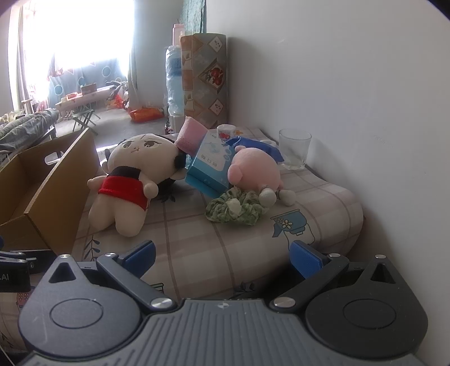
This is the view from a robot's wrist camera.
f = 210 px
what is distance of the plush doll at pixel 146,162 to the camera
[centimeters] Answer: 31.6 cm
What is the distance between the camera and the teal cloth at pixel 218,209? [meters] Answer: 0.303 m
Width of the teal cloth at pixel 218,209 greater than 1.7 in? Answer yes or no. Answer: yes
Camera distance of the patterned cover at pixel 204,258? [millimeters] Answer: 249 mm
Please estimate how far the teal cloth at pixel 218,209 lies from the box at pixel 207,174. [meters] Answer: 0.057 m
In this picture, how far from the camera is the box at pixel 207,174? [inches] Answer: 12.7 in
